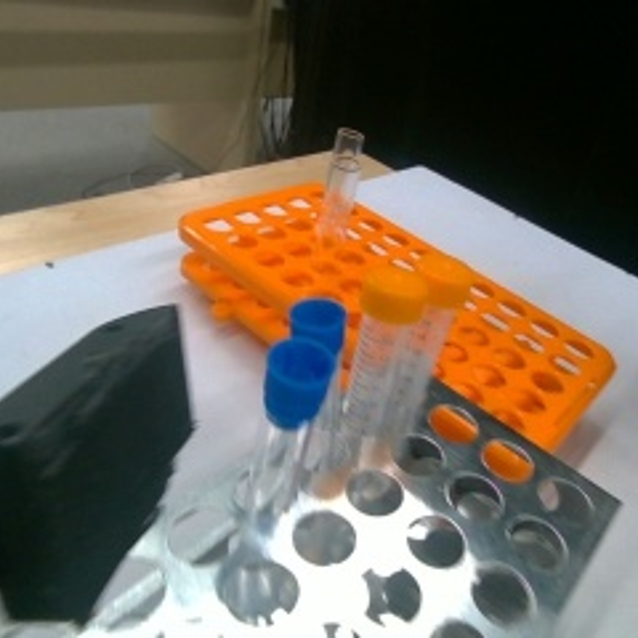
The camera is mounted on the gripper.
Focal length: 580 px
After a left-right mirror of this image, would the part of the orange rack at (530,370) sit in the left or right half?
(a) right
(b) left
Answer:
(b)
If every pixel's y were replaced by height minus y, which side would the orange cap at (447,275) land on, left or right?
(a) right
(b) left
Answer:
(a)
